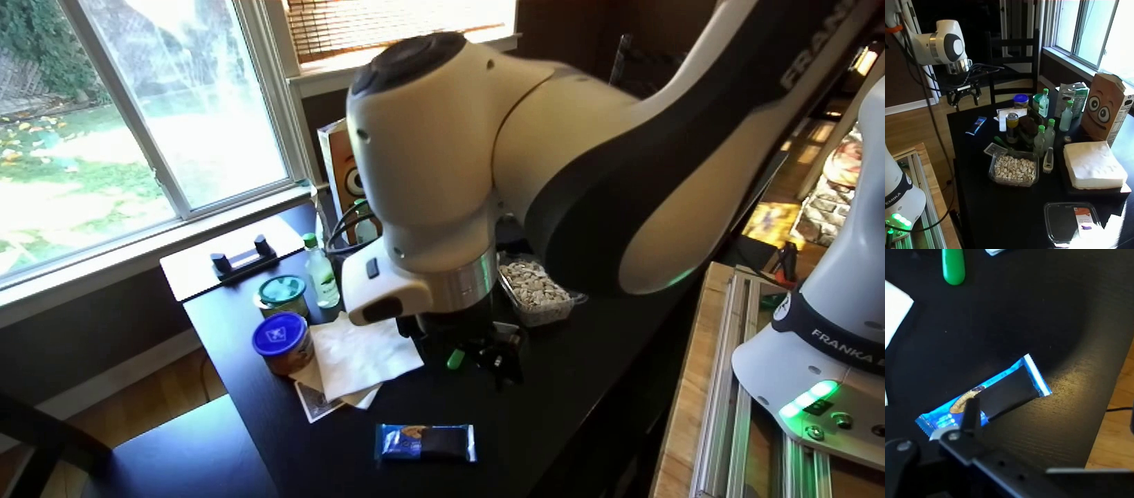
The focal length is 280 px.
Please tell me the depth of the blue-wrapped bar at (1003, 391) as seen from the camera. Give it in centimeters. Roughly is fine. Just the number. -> 31
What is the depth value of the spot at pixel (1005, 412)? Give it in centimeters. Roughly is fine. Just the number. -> 32
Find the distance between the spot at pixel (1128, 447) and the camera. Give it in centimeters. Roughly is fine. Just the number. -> 118
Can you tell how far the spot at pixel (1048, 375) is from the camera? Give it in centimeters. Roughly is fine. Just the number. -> 32
